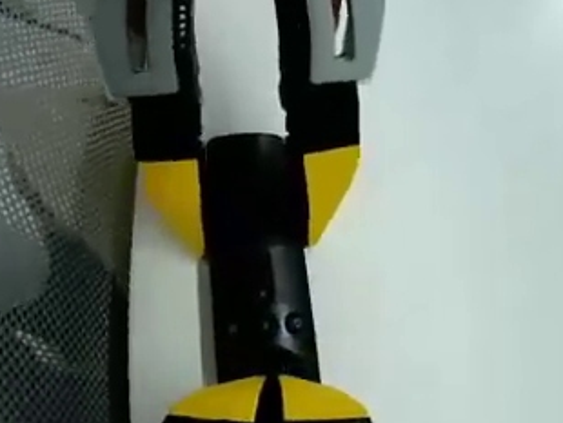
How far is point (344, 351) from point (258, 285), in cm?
They're about 4.4 centimetres apart.
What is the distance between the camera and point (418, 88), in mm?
213 millimetres or so.
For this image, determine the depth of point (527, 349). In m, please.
Roughly 0.151 metres from the viewpoint.
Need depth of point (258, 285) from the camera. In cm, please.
Close to 15.0 centimetres.
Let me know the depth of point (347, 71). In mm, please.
118 millimetres, roughly.
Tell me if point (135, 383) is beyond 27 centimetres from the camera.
no
